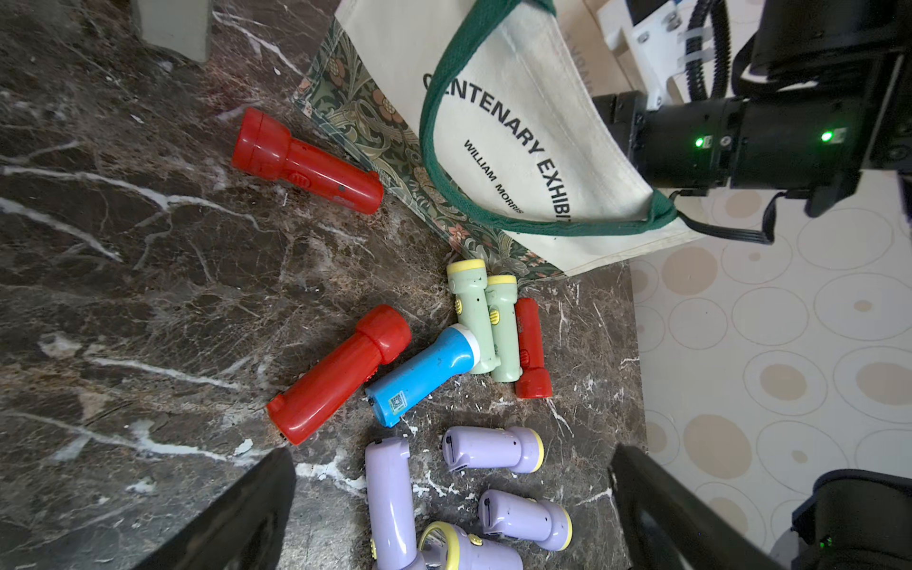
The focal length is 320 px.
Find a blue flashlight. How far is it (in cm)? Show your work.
Pixel: (451, 357)
Endpoints: (374, 412), (474, 336)
Size in pixels = √((474 - 374)² + (412 - 336)²) = 126 px
Physical size ≈ 11.6 cm
Distance from the camera = focal length × physical size / size in pixels = 320 × 11.6 / 126 = 29.5 cm
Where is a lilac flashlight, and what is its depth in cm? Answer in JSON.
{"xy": [476, 448], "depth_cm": 32.2}
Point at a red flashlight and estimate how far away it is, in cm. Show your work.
Pixel: (299, 410)
Endpoints: (326, 357), (355, 390)
Size in pixels = √((355 - 326)² + (390 - 357)²) = 44 px
Physical size ≈ 3.4 cm
Distance from the camera = focal length × physical size / size in pixels = 320 × 3.4 / 44 = 24.7 cm
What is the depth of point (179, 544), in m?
0.062
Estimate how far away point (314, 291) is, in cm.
28.5
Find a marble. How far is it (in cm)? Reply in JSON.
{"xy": [185, 278], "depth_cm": 23.0}
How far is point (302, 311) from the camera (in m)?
0.275
